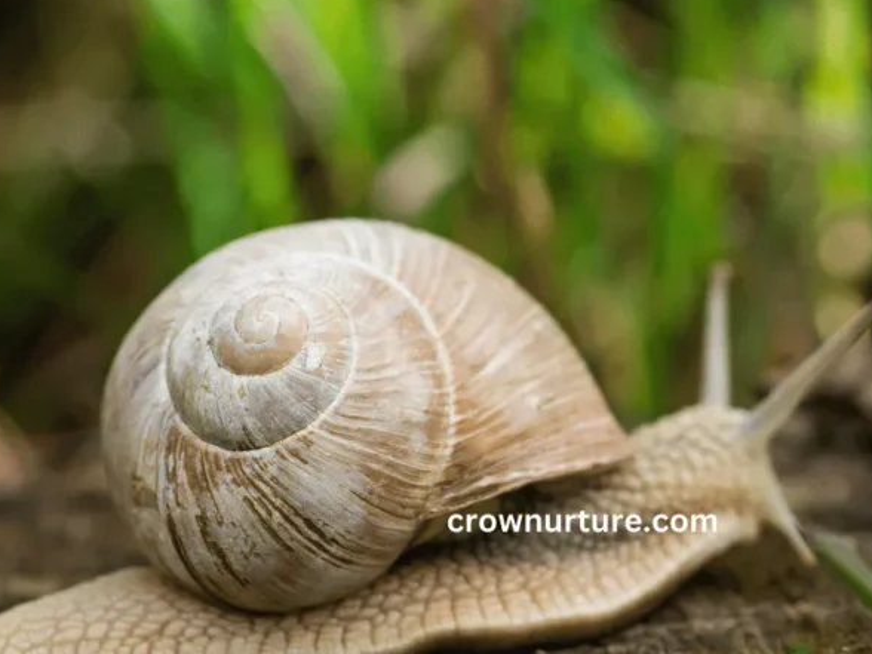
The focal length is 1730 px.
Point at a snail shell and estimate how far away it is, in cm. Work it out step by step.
Position in the image: (334, 407)
Edge pixels: (106, 461), (576, 352)
Apparent size = √((576 - 106)² + (461 - 352)²) = 482 px
Physical size ≈ 3.9 cm
Distance from the camera = focal length · physical size / apparent size = 1730 · 3.9 / 482 = 14.0 cm
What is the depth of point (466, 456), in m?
0.143
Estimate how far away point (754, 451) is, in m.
0.156
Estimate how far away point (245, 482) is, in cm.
13.6
